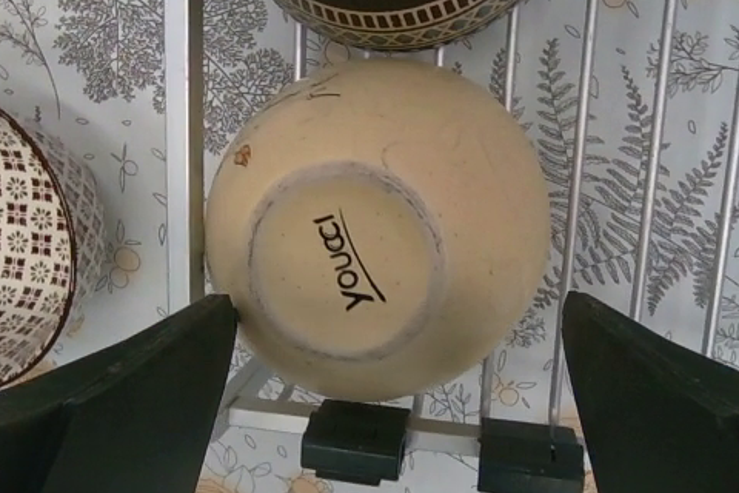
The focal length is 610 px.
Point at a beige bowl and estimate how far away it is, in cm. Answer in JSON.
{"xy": [379, 201], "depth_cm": 14.0}
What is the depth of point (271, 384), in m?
0.269
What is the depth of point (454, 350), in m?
0.152
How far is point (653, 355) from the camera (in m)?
0.100
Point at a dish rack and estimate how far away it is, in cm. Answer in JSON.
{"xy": [242, 409], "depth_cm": 19.7}
